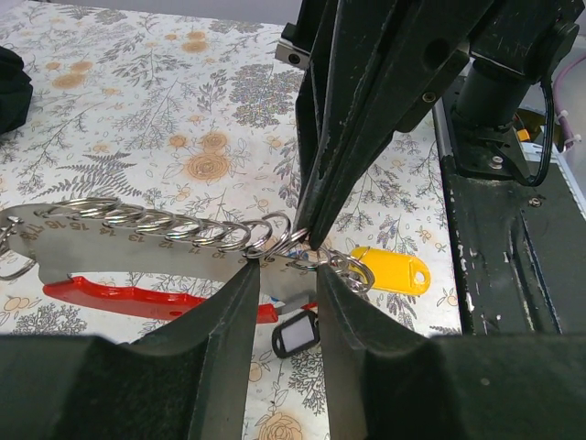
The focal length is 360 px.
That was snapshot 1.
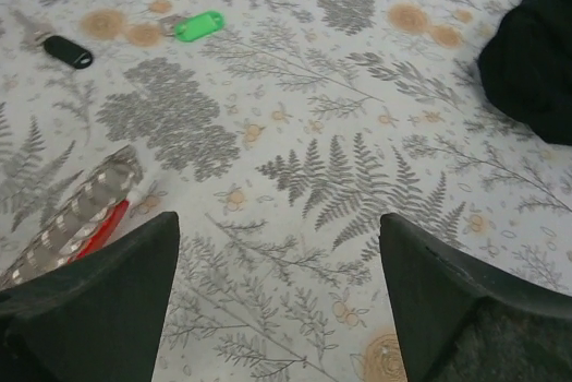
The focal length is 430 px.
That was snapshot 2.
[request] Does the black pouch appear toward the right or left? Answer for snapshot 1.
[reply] Left
